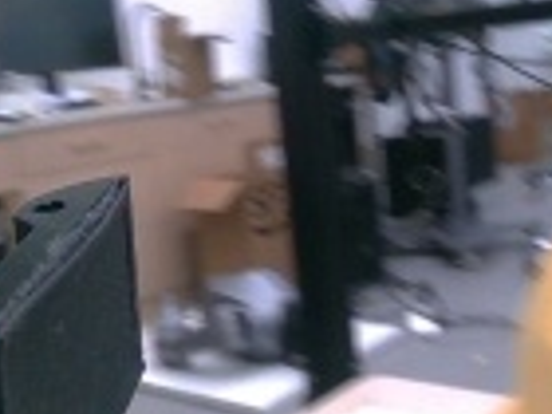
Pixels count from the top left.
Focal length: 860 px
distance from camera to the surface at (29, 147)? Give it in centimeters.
307.2 centimeters.

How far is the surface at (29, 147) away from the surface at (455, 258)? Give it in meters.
1.953 meters.

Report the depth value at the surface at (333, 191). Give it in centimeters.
154.5 centimeters.

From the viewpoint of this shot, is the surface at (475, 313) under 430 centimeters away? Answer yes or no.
Yes.

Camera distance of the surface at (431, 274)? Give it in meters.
3.762 meters.

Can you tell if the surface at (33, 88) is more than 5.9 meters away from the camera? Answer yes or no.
No.

